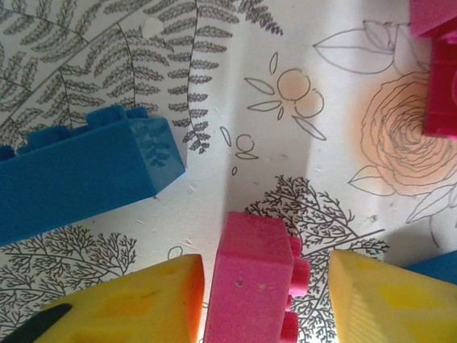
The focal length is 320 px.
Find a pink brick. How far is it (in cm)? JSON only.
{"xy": [246, 273], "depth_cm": 7.6}
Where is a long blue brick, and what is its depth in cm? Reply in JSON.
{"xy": [80, 173], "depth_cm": 7.3}
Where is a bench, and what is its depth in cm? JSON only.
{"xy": [243, 56], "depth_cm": 10.1}
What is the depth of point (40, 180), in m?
0.07
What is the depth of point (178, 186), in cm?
10.6
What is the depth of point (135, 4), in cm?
9.9
